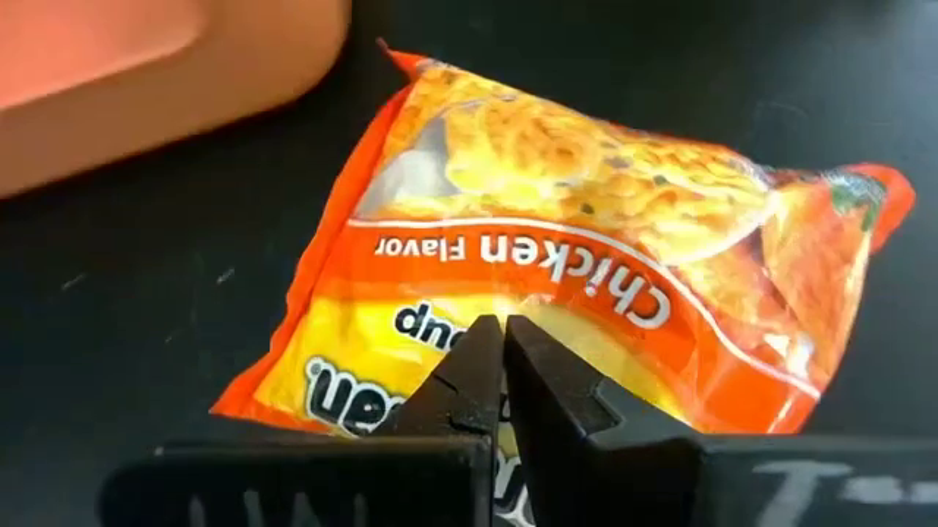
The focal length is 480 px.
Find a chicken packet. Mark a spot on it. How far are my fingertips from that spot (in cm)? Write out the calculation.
Where the fingertips would meet: pixel (511, 343), depth ~ 10.9 cm
Chicken packet: pixel (588, 316), depth ~ 10.9 cm
Forward = object depth - fingertip depth = 10.9 - 10.9 = 0.0 cm
Right of the fingertips ~ 1.8 cm
Down from the fingertips ~ -0.6 cm
Distance = sqrt(forward**2 + right**2 + down**2) = sqrt(0.0**2 + 1.8**2 + (-0.6)**2) = 1.9 cm
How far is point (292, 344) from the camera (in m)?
0.121
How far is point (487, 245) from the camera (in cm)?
11.5
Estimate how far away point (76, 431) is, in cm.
14.9
